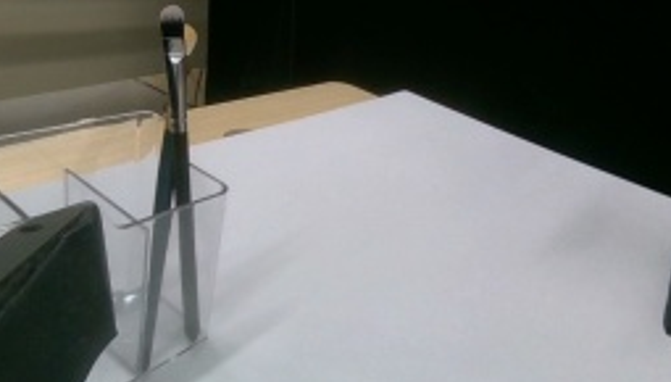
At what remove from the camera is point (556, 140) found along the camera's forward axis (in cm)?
126.1

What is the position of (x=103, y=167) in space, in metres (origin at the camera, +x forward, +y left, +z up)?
(0.258, 0.105, 0.011)

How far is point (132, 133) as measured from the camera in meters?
0.265

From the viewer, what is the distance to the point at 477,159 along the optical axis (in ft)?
1.873

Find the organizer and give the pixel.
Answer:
(11,214)

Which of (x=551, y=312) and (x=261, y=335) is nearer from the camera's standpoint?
(x=261, y=335)

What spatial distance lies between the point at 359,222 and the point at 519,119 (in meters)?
0.994

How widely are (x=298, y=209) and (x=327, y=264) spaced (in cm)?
6.8

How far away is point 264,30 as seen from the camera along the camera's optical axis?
1.548 m

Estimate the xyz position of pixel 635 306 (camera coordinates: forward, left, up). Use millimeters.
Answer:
(390, -205, -79)

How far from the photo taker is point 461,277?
1.244 ft

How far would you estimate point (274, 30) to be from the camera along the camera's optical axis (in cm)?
156.6

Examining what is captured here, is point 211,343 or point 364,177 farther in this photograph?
point 364,177

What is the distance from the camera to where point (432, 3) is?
1.368m

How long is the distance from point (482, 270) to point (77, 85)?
5.193 feet

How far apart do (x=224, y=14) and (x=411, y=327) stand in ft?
4.247

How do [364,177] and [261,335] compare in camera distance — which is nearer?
[261,335]

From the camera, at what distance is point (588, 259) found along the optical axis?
43.3 centimetres
